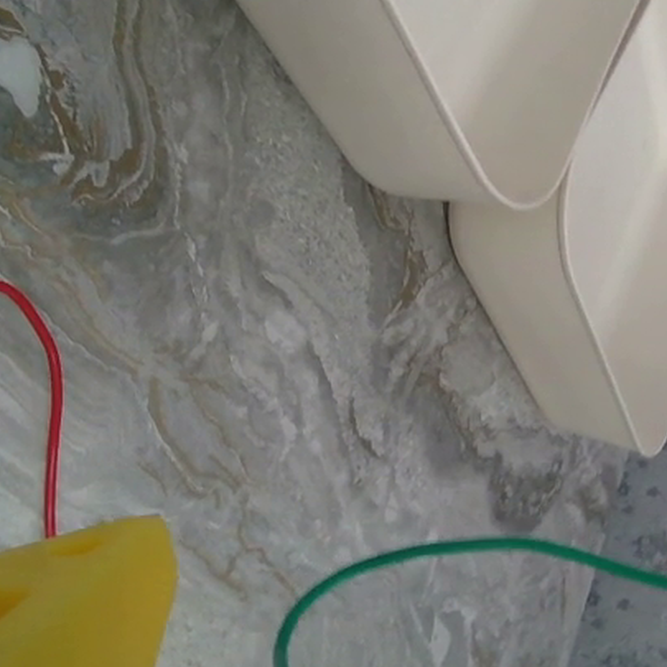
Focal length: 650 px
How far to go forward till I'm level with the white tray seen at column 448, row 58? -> 0.291 m
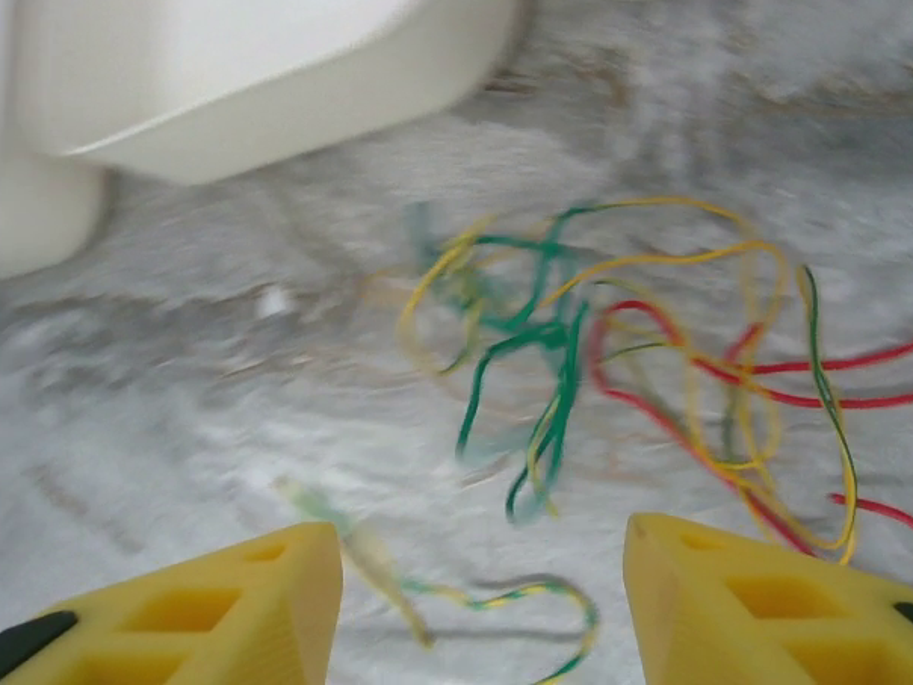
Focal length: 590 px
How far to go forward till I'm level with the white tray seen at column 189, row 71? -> 0.327 m
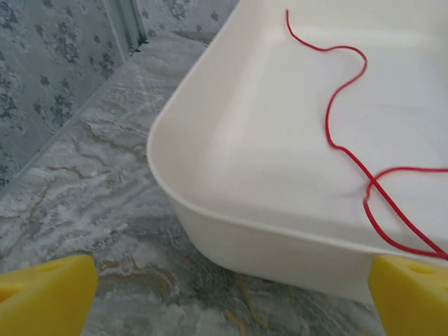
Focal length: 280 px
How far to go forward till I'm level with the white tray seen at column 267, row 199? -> 0.101 m
